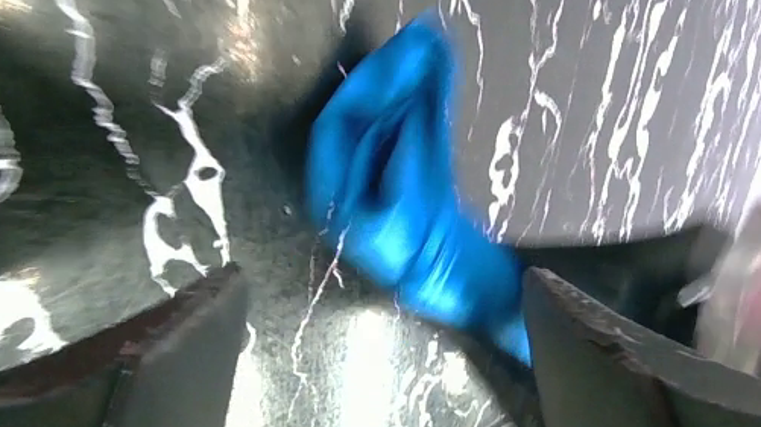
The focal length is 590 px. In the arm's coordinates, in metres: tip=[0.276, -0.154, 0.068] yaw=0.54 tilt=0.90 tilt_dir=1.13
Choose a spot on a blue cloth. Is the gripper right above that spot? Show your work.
Blue cloth: at (382, 202)
Spot straight below the gripper: (253, 206)
Gap right in the picture ≈ 0.033 m
Gap up in the picture ≈ -0.001 m
Picture right, in the arm's axes = (cos(yaw), sin(yaw)) = (cos(0.54), sin(0.54)) = (0.858, 0.514)
Picture up, in the arm's axes = (-sin(yaw), cos(yaw)) = (-0.514, 0.858)
Move = gap right · picture right + gap up · picture up = 0.033 · (0.858, 0.514) + (-0.001) · (-0.514, 0.858) = (0.029, 0.016) m
New position = tip + move = (0.276, -0.154) + (0.029, 0.016) = (0.305, -0.138) m
Distance to move = √(0.029² + 0.016²) = 0.033 m
Lined up (within 0.02 m)? 0.033 ≥ 0.02, so no
